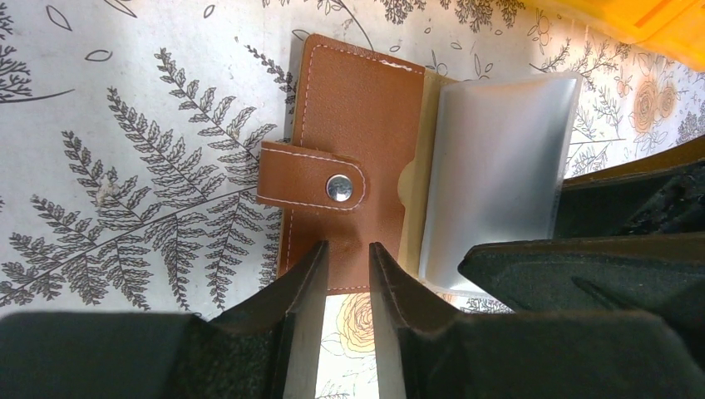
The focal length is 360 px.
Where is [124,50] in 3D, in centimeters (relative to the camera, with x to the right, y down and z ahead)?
(-7.0, -4.7, 10.8)

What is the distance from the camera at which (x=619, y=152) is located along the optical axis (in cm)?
27.9

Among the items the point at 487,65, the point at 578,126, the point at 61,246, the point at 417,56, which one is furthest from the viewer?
the point at 578,126

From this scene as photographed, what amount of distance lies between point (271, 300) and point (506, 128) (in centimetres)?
11.4

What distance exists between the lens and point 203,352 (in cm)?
3.7

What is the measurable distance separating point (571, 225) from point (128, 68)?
0.172m

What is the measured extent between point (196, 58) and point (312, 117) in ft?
0.142

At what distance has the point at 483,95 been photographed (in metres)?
0.148

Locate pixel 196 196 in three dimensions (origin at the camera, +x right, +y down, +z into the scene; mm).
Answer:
(-55, -2, 125)

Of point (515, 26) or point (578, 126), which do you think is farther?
point (578, 126)

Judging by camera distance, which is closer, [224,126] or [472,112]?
[224,126]

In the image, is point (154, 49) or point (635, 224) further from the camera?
point (635, 224)

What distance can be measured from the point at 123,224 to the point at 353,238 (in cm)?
8.5

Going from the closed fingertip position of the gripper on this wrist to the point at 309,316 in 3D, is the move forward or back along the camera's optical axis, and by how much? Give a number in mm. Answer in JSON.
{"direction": "back", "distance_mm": 54}

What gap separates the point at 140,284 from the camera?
12.0 cm

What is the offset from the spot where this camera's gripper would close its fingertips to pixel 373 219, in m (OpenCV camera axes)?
(0.011, -0.011, 0.010)

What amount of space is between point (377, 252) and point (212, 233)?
0.199ft

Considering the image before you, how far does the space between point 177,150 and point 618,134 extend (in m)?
0.306

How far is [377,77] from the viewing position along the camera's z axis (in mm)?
145

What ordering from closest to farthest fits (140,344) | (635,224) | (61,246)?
(140,344)
(61,246)
(635,224)

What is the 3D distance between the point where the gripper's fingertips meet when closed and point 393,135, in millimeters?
52

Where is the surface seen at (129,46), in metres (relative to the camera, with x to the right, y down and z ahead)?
(-0.069, -0.048, 0.108)

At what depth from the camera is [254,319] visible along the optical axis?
0.072 m

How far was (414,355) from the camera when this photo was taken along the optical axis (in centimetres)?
5.2

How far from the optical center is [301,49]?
0.446 feet

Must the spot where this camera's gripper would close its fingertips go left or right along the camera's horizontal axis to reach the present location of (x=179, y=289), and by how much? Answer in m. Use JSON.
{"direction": "left", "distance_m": 0.060}

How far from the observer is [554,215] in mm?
145
